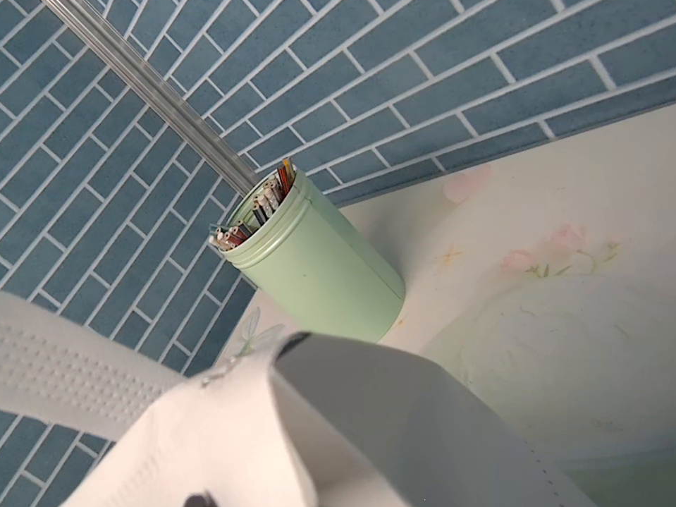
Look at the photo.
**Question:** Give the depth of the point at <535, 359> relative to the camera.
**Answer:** 374 mm

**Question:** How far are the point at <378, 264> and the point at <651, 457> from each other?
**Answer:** 239 mm

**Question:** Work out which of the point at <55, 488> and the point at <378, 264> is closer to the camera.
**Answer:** the point at <378, 264>

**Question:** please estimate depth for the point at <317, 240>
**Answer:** 437 mm

